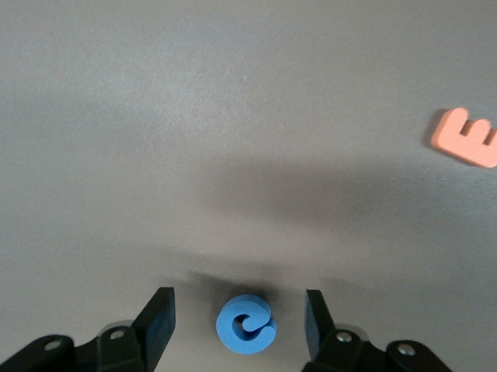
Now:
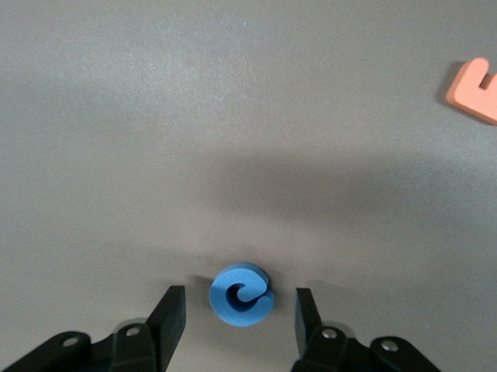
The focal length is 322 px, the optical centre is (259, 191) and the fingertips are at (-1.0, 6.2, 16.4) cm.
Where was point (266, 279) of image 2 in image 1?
[269, 310]
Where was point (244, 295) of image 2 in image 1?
[249, 325]
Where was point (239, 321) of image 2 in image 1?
[244, 349]
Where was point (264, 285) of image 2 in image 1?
[267, 316]
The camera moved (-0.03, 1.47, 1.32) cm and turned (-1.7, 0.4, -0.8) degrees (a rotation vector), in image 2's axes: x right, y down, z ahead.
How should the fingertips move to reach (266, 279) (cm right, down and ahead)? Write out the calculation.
Same point in image 1: (269, 310)
Lens distortion: small
With the camera's turn undone = (269, 310) rotated by (1.7, -0.4, 0.8) degrees = (265, 299)
Disparity in y = 299 - 279 = 20 px
Pixels from centre = 299 - 191 = 108 px
Depth = (focal length * move down - pixels from centre * move ahead) / disparity = (322 * 1.47 - 108 * 1.32) / 20 = (473.34 - 142.56) / 20 = 330.78 / 20 = 16.5 cm
Right of the camera = (x - centre x) * depth / focal length = (266 - 259) * 16.5 / 322 = 0.4 cm
Down from the camera = (y - centre y) * depth / focal length = (279 - 191) * 16.5 / 322 = 4.5 cm
From the fingertips = (right, down, depth) - fingertips = (0.4, 4.5, 16.5) - (-1.0, 6.2, 16.4) = (1.4, -1.7, 0.1) cm
If I closed now, would that point be between the fingertips? maybe
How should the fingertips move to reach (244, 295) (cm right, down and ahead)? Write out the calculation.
Same point in image 1: (249, 325)
Lens distortion: small
With the camera's turn undone = (249, 325) rotated by (1.7, -0.4, 0.8) degrees = (245, 314)
Disparity in y = 314 - 295 = 19 px
Pixels from centre = 314 - 191 = 123 px
Depth = (focal length * move down - pixels from centre * move ahead) / disparity = (322 * 1.47 - 123 * 1.32) / 19 = (473.34 - 162.36) / 19 = 310.98 / 19 = 16.4 cm
Right of the camera = (x - centre x) * depth / focal length = (244 - 259) * 16.4 / 322 = -0.8 cm
Down from the camera = (y - centre y) * depth / focal length = (295 - 191) * 16.4 / 322 = 5.3 cm
From the fingertips = (right, down, depth) - fingertips = (-0.8, 5.3, 16.4) - (-1.0, 6.2, 16.4) = (0.2, -0.9, 0.0) cm
If I closed now, would that point be between the fingertips? yes
